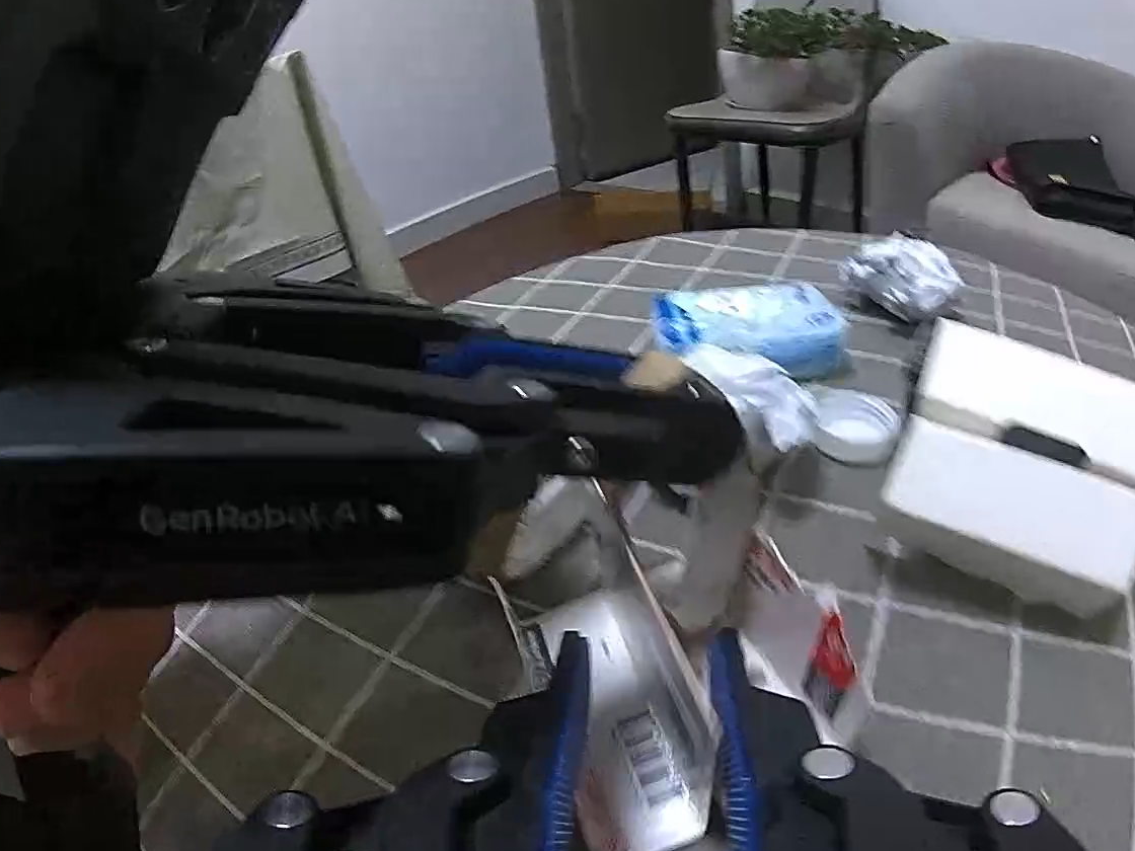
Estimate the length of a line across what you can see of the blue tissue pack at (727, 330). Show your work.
True size ≈ 7.7 cm
Opposite edges: (655, 330), (845, 330)
Apparent size = 845 − 655 = 190 px
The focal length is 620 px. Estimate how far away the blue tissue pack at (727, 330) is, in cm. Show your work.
Distance = focal length × true size / apparent size = 620 × 7.7 / 190 = 25.1 cm
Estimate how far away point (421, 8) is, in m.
1.524
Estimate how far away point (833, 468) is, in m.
0.205
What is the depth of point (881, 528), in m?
0.183
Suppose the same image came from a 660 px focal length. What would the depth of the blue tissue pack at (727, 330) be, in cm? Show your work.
Distance = focal length × true size / apparent size = 660 × 7.7 / 190 = 26.7 cm
